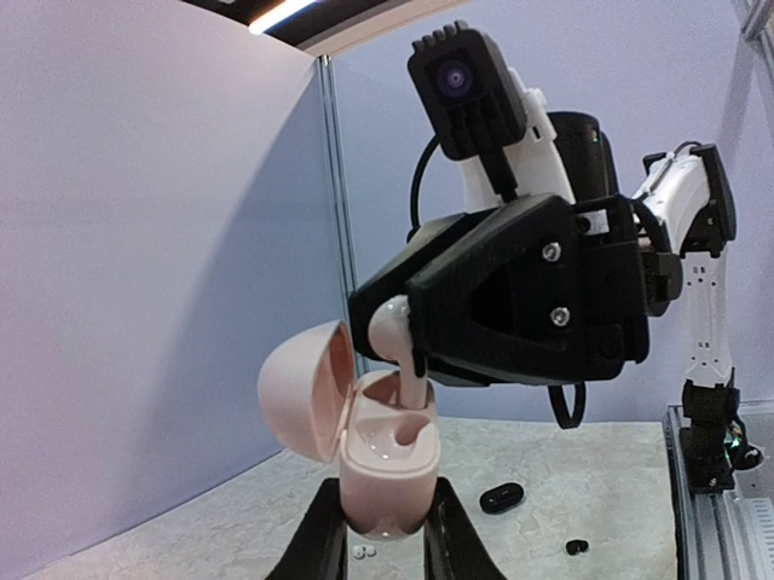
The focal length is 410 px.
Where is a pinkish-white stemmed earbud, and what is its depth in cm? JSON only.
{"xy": [402, 344], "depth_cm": 9.4}
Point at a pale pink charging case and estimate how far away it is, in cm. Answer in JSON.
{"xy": [390, 451], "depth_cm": 7.8}
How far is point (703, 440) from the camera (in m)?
0.45
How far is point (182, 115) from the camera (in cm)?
65.2
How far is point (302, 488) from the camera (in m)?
0.62
